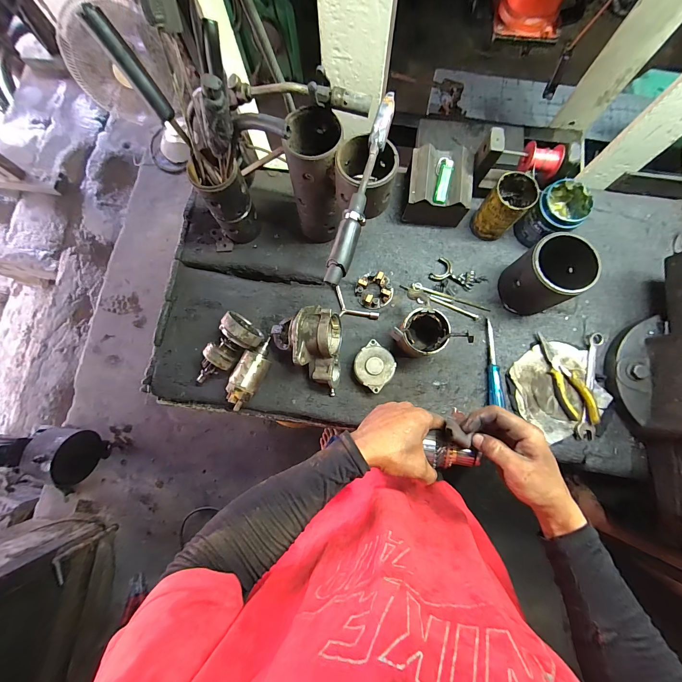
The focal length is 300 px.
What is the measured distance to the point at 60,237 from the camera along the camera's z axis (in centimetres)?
192.2

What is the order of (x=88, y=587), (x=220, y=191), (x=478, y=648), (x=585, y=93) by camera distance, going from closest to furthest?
(x=478, y=648)
(x=220, y=191)
(x=585, y=93)
(x=88, y=587)

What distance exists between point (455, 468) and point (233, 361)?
3.655 ft

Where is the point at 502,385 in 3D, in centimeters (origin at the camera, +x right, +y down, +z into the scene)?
(31.2, 8.6, 58.0)

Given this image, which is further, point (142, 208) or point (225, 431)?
point (142, 208)

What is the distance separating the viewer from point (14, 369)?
2.015 meters

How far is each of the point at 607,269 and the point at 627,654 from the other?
644 mm

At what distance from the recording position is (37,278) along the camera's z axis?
2.024 metres

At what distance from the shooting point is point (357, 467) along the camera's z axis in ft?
1.135

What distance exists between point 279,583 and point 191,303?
52.1cm

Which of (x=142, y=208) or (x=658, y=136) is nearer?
(x=658, y=136)

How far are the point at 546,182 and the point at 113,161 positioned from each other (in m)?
2.734

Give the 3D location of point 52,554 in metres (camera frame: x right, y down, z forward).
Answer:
(-1.044, 0.771, 1.080)

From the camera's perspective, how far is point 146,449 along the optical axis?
4.720 ft

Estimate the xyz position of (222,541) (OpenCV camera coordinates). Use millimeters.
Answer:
(-122, 205, 306)

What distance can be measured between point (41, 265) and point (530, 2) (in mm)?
2583

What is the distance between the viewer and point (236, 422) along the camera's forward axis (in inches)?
56.32

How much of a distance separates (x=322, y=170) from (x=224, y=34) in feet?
0.741

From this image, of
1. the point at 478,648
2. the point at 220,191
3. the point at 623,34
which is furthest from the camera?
the point at 623,34

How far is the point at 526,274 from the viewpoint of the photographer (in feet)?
1.735

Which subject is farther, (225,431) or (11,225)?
(11,225)

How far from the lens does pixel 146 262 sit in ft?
5.986

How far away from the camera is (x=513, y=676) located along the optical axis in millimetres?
193
